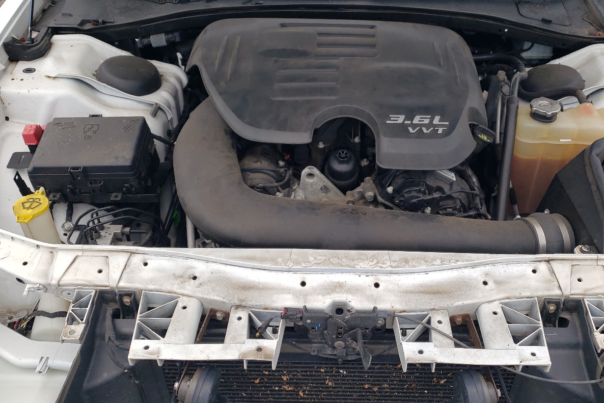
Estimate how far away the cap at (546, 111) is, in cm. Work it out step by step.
Opposite edges: (530, 109), (562, 109)
Actual size: about 6.5 cm
Size in the image = 562 - 530 = 32 px
Focal length: about 610 px
Distance from the camera = focal length * actual size / size in the image = 610 * 6.5 / 32 = 123.9 cm
